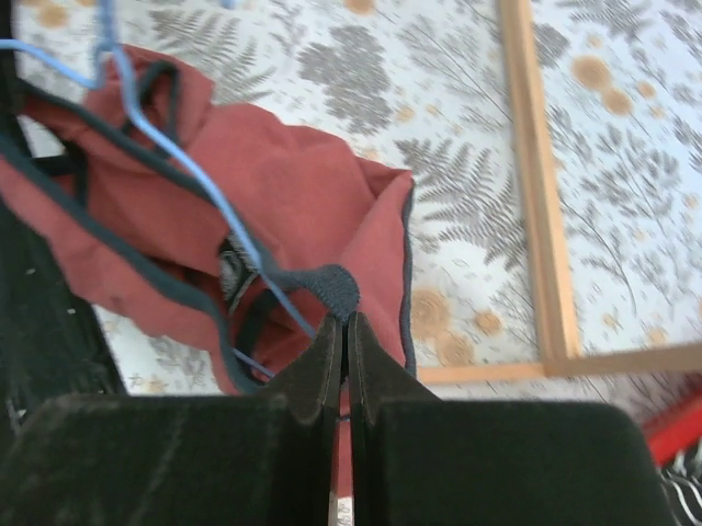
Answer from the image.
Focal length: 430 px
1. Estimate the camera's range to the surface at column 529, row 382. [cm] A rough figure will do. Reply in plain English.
The surface at column 529, row 382 appears at a camera distance of 35 cm.
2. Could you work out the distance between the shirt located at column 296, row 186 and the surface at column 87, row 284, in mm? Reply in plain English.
In the real scene, the shirt located at column 296, row 186 and the surface at column 87, row 284 are separated by 159 mm, point to point.
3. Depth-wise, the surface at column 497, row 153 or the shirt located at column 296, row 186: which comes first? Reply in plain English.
Of the surface at column 497, row 153 and the shirt located at column 296, row 186, nearest the camera position is the shirt located at column 296, row 186.
